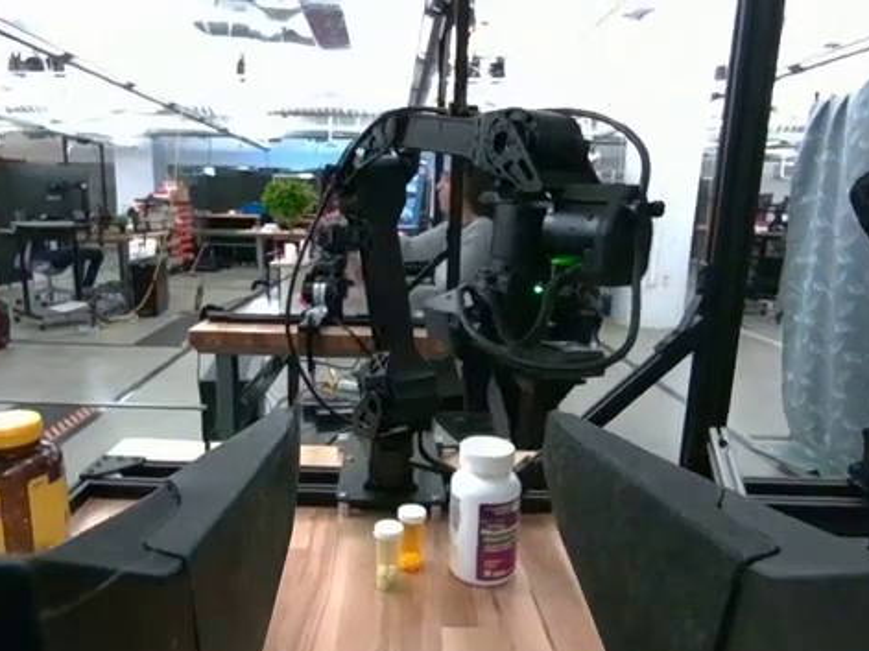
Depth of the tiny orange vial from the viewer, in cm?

57.2 cm

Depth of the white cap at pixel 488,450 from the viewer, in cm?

53.3 cm

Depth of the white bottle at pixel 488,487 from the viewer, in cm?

52.6 cm

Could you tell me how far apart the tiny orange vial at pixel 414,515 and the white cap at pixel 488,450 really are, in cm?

10.1 cm

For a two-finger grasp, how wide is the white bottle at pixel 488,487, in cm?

6.1 cm

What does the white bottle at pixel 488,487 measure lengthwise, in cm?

13.8 cm

